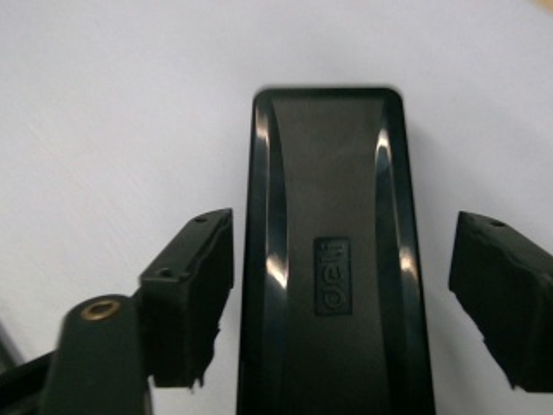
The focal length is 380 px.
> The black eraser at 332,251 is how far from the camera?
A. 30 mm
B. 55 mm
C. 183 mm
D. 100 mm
D. 100 mm
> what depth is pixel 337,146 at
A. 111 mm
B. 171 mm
A. 111 mm
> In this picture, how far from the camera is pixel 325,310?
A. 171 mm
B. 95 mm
B. 95 mm
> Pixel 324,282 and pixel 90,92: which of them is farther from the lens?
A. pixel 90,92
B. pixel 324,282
A. pixel 90,92
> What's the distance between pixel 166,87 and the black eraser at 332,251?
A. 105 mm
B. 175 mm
A. 105 mm
